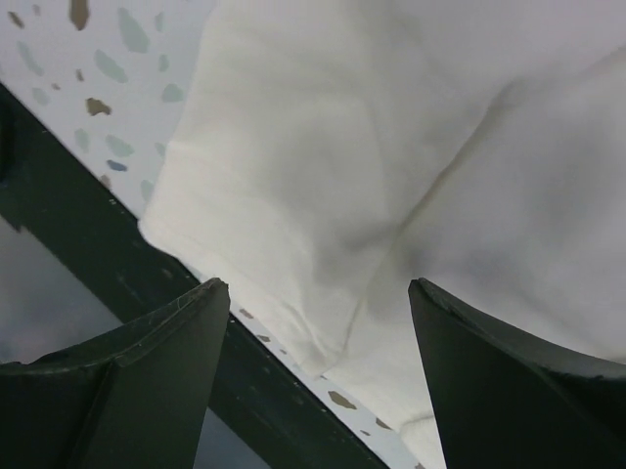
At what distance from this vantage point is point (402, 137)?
14.2cm

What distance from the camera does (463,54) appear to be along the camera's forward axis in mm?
120

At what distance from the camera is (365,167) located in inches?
6.08

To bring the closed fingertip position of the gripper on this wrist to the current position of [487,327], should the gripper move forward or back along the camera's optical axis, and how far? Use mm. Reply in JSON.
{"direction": "back", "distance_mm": 56}

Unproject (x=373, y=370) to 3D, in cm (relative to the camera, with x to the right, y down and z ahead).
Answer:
(2.9, 7.1, 21.0)

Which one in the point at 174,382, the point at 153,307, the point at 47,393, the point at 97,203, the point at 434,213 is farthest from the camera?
the point at 153,307

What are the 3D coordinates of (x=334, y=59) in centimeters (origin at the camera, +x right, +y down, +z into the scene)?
(0.5, -6.6, 13.9)

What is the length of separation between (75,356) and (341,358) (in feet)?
0.526

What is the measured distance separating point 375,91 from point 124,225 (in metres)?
0.189

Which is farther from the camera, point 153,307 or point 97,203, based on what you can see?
point 153,307

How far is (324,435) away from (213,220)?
0.554 feet

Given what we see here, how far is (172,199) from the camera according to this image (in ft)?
0.693

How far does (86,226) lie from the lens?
0.267 m

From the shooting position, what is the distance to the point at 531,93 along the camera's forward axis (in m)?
0.117

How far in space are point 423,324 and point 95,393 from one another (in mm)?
101

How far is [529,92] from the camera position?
11.7 centimetres

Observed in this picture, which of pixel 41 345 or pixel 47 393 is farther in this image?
pixel 41 345

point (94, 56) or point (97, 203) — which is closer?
point (94, 56)

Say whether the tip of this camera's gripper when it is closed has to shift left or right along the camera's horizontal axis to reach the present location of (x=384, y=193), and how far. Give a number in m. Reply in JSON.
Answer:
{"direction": "right", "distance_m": 0.027}

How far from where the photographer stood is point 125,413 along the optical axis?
0.240ft

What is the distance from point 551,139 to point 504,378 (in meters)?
0.083

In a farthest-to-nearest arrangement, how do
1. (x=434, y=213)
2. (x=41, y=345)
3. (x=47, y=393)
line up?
(x=41, y=345) → (x=434, y=213) → (x=47, y=393)

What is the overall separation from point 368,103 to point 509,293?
9.3 centimetres

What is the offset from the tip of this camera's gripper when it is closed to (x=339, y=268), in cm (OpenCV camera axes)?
(1.1, -0.5, 3.5)

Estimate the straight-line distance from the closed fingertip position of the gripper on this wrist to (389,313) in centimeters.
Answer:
5.2

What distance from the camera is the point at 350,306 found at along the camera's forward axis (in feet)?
0.631

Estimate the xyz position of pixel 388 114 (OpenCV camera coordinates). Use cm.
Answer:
(2.5, -4.6, 14.0)
